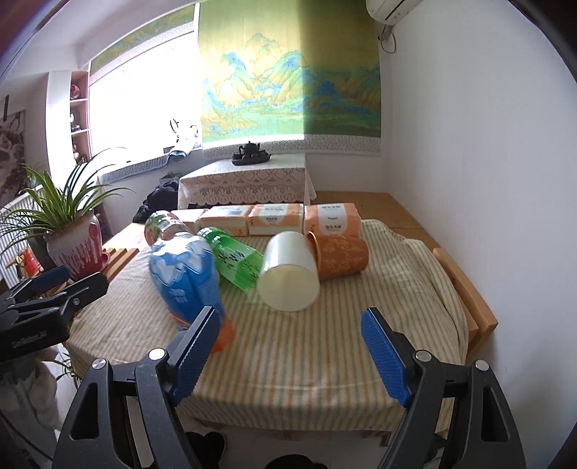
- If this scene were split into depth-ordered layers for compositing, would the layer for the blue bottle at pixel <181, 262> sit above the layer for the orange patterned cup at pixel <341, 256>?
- Yes
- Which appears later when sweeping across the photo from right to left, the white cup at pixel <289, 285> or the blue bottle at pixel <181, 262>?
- The blue bottle
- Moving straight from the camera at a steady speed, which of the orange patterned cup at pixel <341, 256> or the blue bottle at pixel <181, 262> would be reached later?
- The orange patterned cup
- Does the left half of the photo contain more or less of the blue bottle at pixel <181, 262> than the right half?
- More
